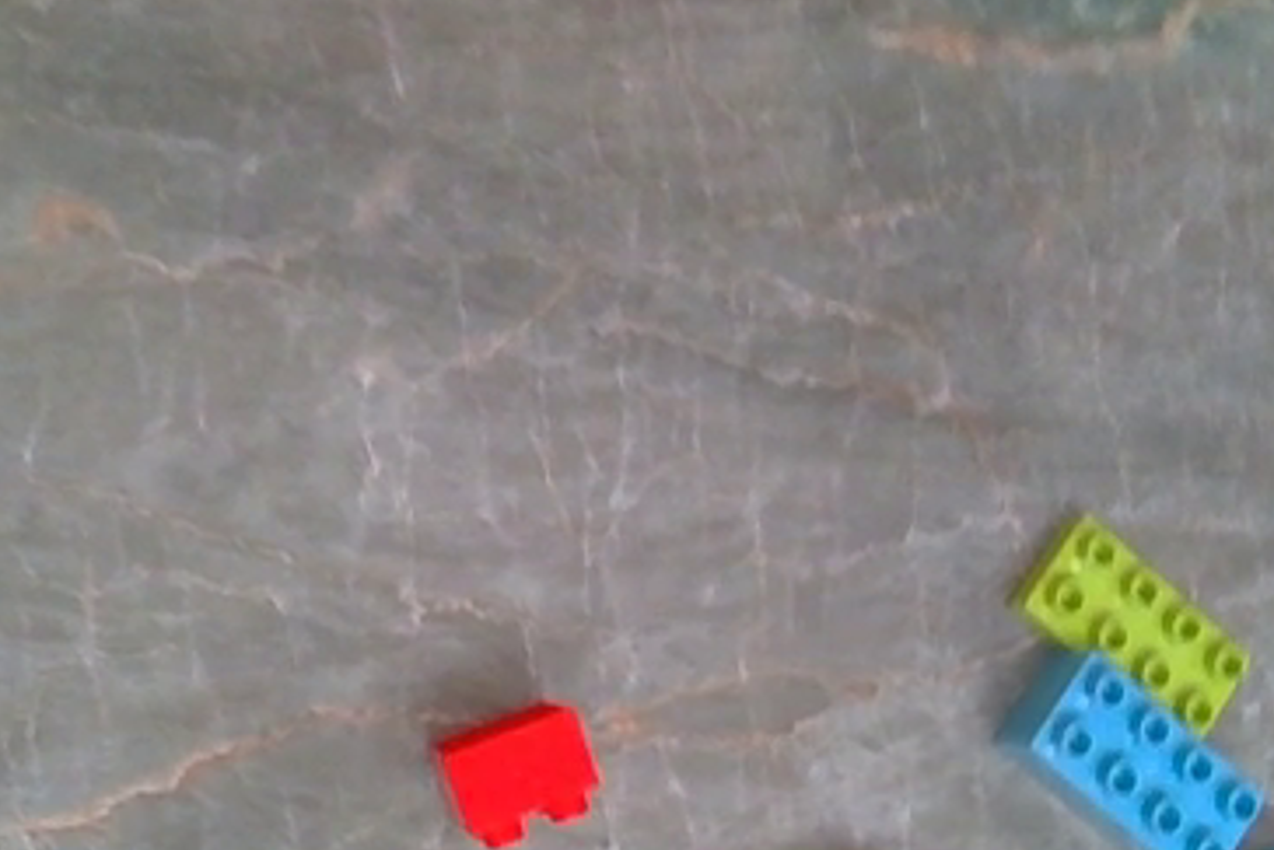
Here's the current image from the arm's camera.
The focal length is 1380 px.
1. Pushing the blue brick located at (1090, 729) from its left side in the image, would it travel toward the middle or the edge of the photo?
the edge
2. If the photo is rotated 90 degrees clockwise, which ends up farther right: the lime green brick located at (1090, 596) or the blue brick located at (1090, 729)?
the lime green brick
